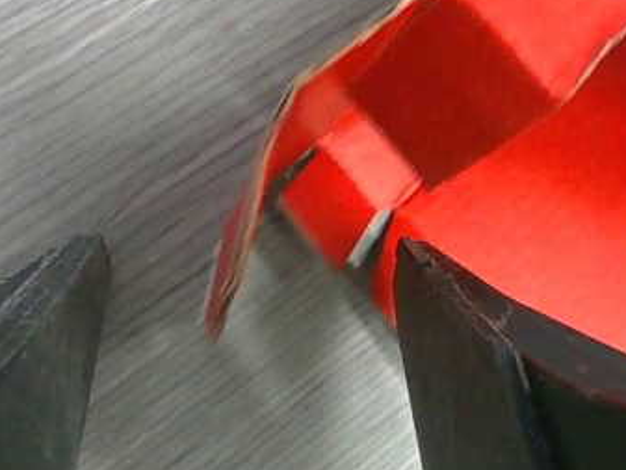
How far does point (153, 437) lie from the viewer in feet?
0.51

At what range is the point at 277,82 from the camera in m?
0.17

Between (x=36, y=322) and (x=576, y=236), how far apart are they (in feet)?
0.43

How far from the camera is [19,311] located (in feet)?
0.34

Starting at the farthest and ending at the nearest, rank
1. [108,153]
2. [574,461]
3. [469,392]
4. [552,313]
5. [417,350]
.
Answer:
[552,313], [108,153], [417,350], [469,392], [574,461]

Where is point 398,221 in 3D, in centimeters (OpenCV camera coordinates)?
(1.9, -0.3, 16.8)

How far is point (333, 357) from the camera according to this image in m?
0.17

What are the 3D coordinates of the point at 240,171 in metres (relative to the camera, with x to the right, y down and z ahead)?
(-0.016, -0.014, 0.162)

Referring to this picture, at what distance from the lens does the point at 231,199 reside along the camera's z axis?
161 millimetres

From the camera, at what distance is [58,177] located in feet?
0.49

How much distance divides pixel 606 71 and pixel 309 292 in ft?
0.32

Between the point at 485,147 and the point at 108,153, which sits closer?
the point at 485,147

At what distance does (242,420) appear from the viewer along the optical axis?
160mm

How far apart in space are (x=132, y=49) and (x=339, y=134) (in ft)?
0.16

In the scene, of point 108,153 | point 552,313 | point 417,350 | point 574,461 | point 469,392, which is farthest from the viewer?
point 552,313

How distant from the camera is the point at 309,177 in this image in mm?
159

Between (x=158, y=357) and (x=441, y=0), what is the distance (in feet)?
0.31

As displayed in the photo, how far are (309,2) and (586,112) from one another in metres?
0.08

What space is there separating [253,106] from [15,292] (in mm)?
73

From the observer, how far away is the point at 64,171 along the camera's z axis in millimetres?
151

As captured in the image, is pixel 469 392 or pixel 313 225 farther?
pixel 313 225

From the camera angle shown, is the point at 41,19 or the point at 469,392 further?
the point at 41,19

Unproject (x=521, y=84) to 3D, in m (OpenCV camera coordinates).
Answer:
(0.028, -0.020, 0.098)
